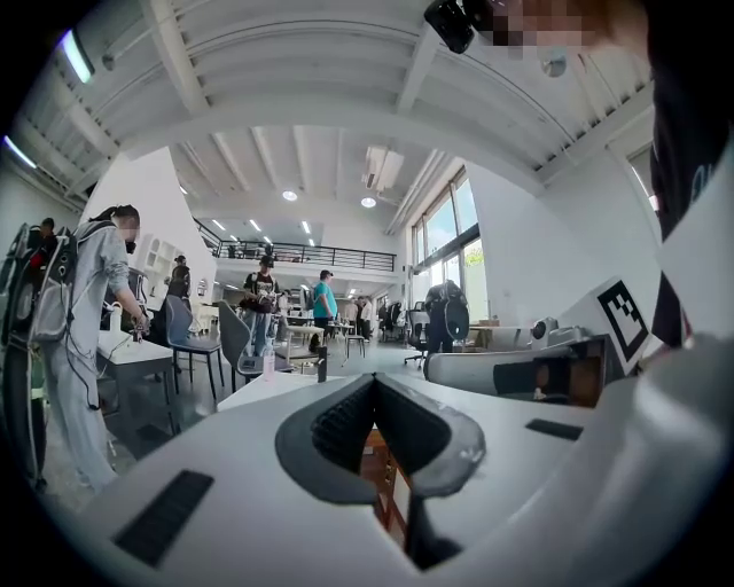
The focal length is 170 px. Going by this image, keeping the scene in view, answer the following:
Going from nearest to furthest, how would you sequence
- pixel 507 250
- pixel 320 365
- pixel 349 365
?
pixel 320 365
pixel 507 250
pixel 349 365

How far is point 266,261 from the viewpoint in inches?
81.52

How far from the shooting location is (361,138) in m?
4.030

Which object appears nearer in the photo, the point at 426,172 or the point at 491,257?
the point at 491,257

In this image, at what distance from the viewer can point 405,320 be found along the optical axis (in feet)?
17.174

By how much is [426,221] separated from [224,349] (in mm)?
5839

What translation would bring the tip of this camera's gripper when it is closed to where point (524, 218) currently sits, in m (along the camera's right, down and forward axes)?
(2.073, -1.004, 1.637)

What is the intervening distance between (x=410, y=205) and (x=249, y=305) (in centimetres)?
540.9

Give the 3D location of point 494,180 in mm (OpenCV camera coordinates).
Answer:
(2061, -1783, 2177)

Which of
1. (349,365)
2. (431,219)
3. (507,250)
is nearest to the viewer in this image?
(507,250)

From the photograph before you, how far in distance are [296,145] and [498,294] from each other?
645.0 centimetres

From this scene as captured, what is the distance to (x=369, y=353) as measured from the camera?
12.449ft

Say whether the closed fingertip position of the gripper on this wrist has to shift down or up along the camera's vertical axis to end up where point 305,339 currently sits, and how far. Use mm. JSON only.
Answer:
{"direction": "down", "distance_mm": 1329}

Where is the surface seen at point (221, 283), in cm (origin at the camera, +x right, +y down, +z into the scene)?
(-683.1, -26.6, 666.2)

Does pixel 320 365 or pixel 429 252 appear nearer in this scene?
pixel 320 365

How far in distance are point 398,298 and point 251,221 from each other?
728.7 centimetres

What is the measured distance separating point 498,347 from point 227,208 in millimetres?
9881

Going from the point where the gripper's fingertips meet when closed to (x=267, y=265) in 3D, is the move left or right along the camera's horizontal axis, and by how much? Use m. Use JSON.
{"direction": "left", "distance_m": 1.332}

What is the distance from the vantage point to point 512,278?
1.996 metres

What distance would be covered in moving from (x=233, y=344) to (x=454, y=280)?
13.670 feet

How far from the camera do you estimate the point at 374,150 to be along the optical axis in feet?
12.662

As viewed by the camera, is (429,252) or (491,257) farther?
(429,252)

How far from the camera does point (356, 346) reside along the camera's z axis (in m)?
4.568

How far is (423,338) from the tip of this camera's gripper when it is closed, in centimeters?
297.5

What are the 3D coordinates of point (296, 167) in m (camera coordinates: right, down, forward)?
(-2.622, -4.434, 5.279)

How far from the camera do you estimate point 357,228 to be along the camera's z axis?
6988 mm

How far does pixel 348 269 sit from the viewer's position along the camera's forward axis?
6.514 meters
